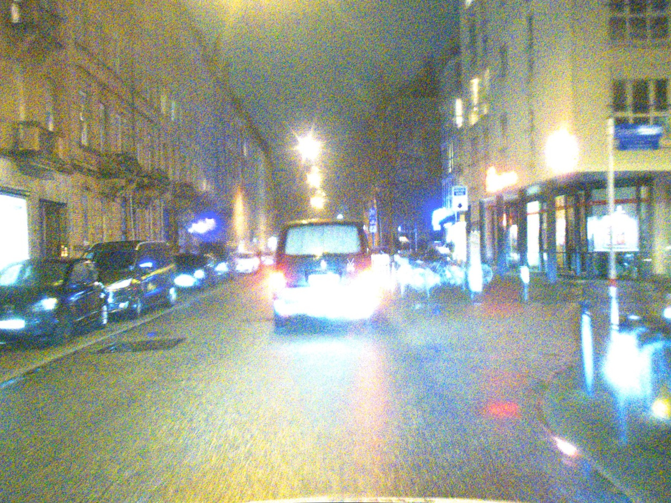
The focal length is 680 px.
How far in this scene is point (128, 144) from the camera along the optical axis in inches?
1275

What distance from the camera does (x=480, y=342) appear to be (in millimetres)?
10549

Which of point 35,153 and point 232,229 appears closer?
point 35,153

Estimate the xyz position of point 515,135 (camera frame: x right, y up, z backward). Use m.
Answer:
(6.75, 4.15, -25.28)

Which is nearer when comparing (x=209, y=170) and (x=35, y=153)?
(x=35, y=153)

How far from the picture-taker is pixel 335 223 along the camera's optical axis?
11.7 meters

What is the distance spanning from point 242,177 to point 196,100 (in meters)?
27.7

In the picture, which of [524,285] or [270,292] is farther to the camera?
[524,285]

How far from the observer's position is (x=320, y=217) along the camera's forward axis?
38.5ft

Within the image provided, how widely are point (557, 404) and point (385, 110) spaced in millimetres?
36515

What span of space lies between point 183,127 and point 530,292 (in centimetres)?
3214

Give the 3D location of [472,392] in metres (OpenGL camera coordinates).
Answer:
(1.45, -1.42, -7.13)

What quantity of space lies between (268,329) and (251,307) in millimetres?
5377

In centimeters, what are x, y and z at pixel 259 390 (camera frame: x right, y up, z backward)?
(-82, -143, -732)

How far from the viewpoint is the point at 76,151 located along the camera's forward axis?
24961mm

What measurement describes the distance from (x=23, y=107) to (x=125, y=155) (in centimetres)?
641

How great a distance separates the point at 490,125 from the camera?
2902 centimetres

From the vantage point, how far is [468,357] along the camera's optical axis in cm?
902

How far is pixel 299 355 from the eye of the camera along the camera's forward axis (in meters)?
9.49

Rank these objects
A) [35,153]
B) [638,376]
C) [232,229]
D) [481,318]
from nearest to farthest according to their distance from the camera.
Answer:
[638,376], [481,318], [35,153], [232,229]

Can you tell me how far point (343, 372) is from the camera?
8219mm

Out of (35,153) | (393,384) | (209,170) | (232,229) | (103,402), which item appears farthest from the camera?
(232,229)

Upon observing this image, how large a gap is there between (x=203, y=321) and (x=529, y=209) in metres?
14.6
